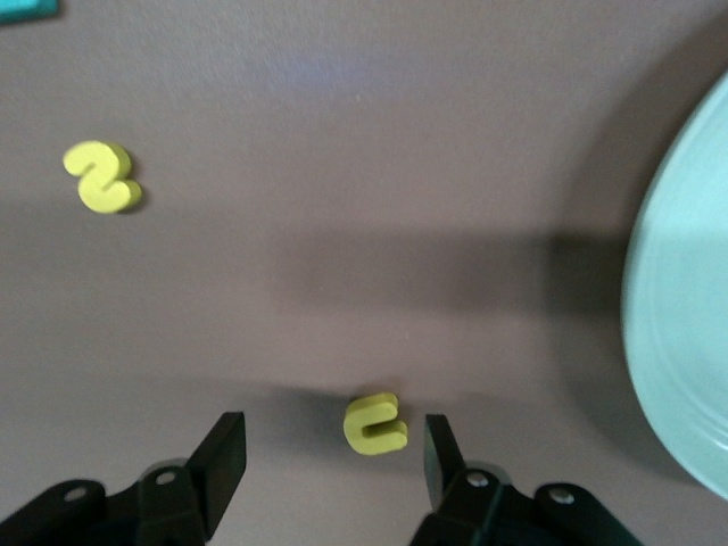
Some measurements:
For the arm to point straight at the blue plate at 676,275, its up/down shift in the gripper's own frame is 60 millimeters up.
For the fingers to line up with the blue plate at 676,275, the hand should shift 120 millimeters to the right.
